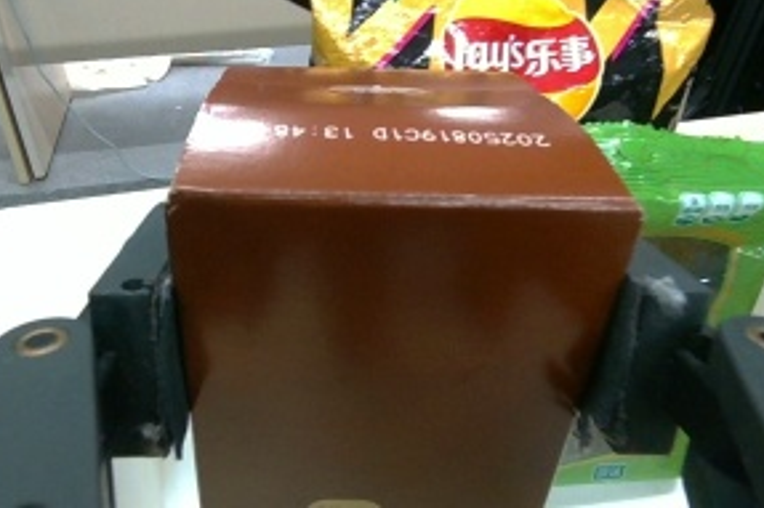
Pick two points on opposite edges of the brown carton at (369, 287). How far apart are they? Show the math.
Real size ≈ 5.6 cm
Opposite edges: (177, 287), (616, 287)
Apparent size = 616 - 177 = 439 px
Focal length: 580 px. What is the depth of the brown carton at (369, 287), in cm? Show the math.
Depth = focal length × real size / apparent size = 580 × 5.6 / 439 = 7.4 cm
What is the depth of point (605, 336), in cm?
7.7
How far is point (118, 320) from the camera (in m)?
0.070
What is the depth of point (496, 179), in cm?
7.0
